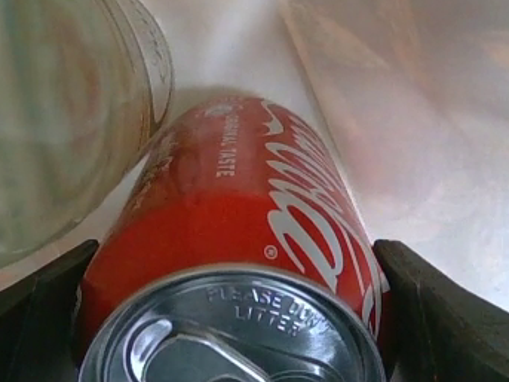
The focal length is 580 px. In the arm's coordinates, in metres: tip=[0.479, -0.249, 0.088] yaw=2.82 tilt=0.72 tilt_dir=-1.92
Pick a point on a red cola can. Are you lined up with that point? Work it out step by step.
Red cola can: pixel (232, 315)
Going straight down, the gripper lands at: (241, 254)
Gap right in the image ≈ -0.001 m
Gap up in the image ≈ 0.005 m, ignoring height (the point only appears below the landing spot because of the viewpoint)
Image right, in the arm's axes = (cos(yaw), sin(yaw)) = (cos(2.82), sin(2.82)) = (-0.949, 0.316)
Image up, in the arm's axes = (-sin(yaw), cos(yaw)) = (-0.316, -0.949)
Move = gap right × image right + gap up × image up = -0.001 × (-0.949, 0.316) + 0.005 × (-0.316, -0.949) = (-0.001, -0.005) m
New position = tip + move = (0.479, -0.249) + (-0.001, -0.005) = (0.478, -0.254) m
Distance to move = √((-0.001)² + (-0.005)²) = 0.005 m
Lined up (within 0.02 m)? 0.005 < 0.02, so yes
